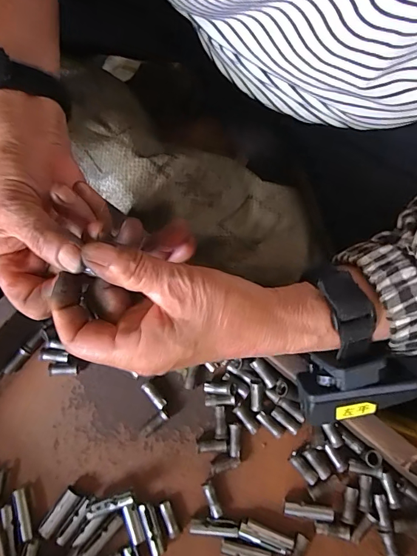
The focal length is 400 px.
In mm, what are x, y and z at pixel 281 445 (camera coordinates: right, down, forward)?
(60, 136, 328)

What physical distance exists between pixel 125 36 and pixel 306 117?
1.137 ft

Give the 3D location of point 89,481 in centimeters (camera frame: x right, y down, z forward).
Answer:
(-9.6, 16.5, 32.6)

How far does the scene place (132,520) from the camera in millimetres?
309

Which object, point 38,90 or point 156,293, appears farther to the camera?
point 38,90

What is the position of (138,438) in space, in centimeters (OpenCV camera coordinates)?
(-5.7, 13.2, 33.3)

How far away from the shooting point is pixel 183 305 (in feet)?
0.71

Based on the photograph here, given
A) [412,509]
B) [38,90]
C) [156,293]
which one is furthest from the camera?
[412,509]

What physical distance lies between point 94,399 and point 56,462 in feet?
0.18

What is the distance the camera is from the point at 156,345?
21.4 cm

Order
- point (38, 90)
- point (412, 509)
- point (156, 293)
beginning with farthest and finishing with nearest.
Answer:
1. point (412, 509)
2. point (38, 90)
3. point (156, 293)

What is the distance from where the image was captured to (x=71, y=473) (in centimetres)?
32.7

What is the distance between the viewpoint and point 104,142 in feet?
1.24

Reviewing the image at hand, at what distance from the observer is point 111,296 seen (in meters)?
0.24

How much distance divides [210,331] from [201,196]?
0.20 m

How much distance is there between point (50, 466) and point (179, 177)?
276 millimetres

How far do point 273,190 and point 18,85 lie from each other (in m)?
0.22

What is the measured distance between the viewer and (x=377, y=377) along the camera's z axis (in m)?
0.25

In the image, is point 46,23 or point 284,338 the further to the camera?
point 46,23

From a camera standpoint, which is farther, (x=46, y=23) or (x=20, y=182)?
(x=46, y=23)

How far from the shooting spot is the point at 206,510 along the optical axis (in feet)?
1.04

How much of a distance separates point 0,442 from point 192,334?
232 millimetres

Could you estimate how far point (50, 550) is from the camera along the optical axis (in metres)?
0.30
